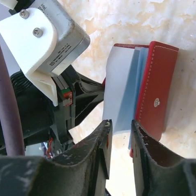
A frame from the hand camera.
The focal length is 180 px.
The forward distance from the fingertips along the gripper's axis to the small label at (58,53) is 0.7 in.
To bring the tool in line with the small label at (58,53), nudge it left.
Relative to the jaws, the side-to-side position of the opened dark red card holder at (156,85) is 1.3 in to the right.
The fingertips would draw level with the opened dark red card holder at (156,85) after a forward move of 1.5 in.
